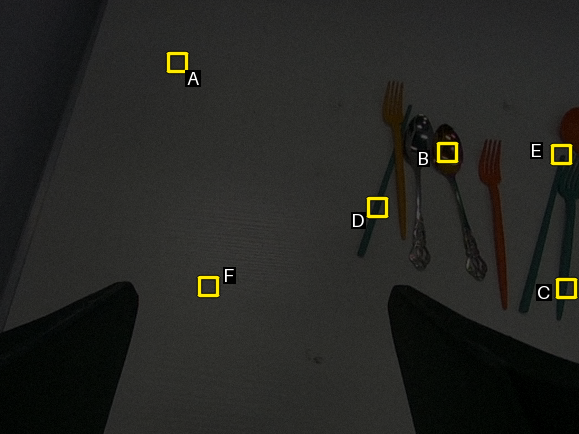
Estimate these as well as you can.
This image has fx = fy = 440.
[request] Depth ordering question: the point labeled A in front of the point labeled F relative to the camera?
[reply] no
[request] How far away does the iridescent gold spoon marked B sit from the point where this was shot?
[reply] approx. 0.454 metres
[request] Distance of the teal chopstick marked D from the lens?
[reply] approx. 0.443 metres
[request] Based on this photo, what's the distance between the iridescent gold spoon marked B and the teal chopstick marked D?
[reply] approx. 0.093 metres
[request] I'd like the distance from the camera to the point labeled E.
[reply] approx. 0.480 metres
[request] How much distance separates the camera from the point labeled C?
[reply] approx. 0.422 metres
